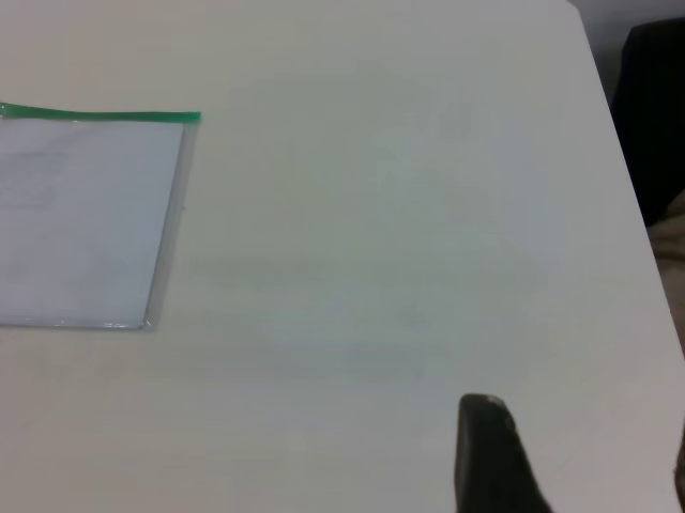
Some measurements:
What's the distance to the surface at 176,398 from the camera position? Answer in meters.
In camera coordinates, the surface at 176,398 has a depth of 0.494 m.
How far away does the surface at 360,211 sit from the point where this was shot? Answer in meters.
The camera sees the surface at 360,211 at a depth of 0.582 m.
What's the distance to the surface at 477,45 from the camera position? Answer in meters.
Measured from the camera, the surface at 477,45 is 0.702 m away.
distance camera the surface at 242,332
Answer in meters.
By my estimate, the surface at 242,332 is 0.522 m from the camera.
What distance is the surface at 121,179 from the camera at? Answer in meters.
In this image, the depth of the surface at 121,179 is roughly 0.594 m.
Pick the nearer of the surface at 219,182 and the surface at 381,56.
Between the surface at 219,182 and the surface at 381,56, the one closer to the camera is the surface at 219,182.
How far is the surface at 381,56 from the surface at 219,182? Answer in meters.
As the crow flies, the surface at 381,56 to the surface at 219,182 is 0.232 m.
